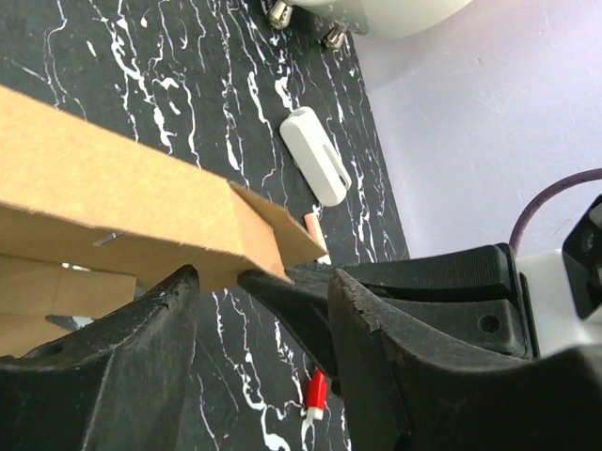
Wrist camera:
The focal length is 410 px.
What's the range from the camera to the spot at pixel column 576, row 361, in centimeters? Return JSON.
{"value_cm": 3.5}
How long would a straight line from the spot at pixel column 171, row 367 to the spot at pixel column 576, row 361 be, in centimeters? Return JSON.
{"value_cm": 9.1}
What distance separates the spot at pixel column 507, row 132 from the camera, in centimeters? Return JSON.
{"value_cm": 57.3}
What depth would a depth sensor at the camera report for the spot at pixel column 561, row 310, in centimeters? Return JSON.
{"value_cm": 18.1}
